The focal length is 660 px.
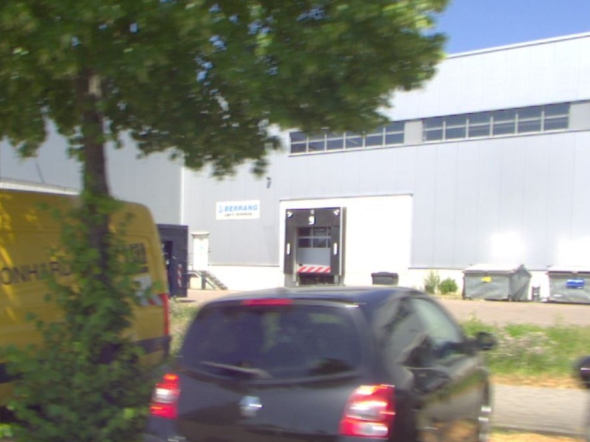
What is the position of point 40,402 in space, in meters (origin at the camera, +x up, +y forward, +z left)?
(-1.56, 5.60, 2.28)

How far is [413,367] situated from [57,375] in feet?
10.5

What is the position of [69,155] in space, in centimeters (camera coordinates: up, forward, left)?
(53, 544, 189)

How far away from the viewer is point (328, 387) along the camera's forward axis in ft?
11.4

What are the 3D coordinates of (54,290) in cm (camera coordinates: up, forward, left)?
(-62, 603, 228)

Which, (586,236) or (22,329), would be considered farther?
(586,236)

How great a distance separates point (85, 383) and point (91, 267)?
3.45 feet

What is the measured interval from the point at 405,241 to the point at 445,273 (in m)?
2.52

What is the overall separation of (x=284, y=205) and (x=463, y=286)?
34.9 ft

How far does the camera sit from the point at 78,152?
5.59 meters

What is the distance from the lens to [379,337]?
3568 mm

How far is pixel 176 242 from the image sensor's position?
21299mm

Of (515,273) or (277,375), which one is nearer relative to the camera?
(277,375)

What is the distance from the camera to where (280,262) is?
3728 centimetres

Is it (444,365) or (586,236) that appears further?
(586,236)

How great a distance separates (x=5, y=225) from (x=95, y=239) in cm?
170

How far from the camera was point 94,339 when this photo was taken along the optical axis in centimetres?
545

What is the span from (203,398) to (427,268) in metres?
30.6

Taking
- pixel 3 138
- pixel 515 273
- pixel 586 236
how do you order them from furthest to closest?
1. pixel 586 236
2. pixel 515 273
3. pixel 3 138

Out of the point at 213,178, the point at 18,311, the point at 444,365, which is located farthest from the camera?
the point at 18,311

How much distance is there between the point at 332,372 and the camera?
11.4 ft

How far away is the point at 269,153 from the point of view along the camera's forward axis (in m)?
5.66

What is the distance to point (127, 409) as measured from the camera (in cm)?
506
